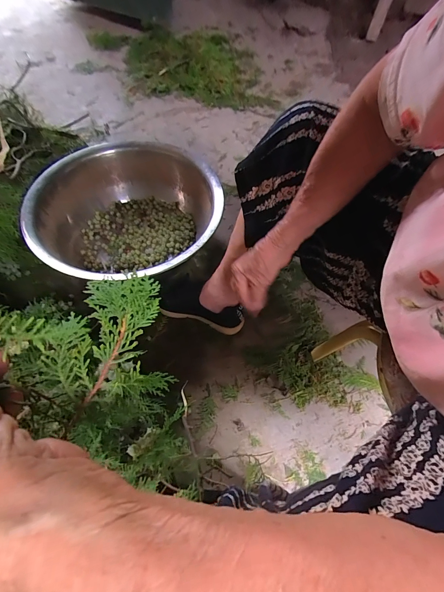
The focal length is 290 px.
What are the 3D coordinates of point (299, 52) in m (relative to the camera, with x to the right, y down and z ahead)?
(0.403, -1.260, 1.513)

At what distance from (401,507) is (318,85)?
1.618 m

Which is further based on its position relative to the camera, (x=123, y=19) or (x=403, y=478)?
(x=123, y=19)

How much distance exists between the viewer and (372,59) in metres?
1.429

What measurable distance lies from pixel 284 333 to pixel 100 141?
36.32 inches

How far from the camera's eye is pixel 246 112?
1.155m

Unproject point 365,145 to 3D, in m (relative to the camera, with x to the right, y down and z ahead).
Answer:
(0.151, -0.158, 0.306)

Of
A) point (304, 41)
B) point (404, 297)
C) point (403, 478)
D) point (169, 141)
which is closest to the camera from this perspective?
point (403, 478)

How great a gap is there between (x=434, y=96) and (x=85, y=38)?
5.488 ft

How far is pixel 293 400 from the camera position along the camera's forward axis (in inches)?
24.15

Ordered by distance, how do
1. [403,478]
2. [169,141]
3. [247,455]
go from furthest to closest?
[169,141] > [247,455] > [403,478]

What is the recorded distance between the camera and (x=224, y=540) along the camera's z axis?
0.325ft

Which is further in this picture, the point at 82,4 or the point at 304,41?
the point at 304,41

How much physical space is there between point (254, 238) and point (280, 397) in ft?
1.112

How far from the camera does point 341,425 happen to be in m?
0.595

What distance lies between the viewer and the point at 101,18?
142.5cm

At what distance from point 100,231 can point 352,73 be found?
1.398m

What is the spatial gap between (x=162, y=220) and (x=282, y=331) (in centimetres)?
45.6

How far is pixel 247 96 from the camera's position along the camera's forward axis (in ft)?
4.139

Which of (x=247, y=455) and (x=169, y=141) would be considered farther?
(x=169, y=141)

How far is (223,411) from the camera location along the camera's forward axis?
1.953ft

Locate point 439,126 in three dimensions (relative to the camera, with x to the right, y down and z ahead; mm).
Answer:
(168, -131, 226)

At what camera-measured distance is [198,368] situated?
0.636 meters
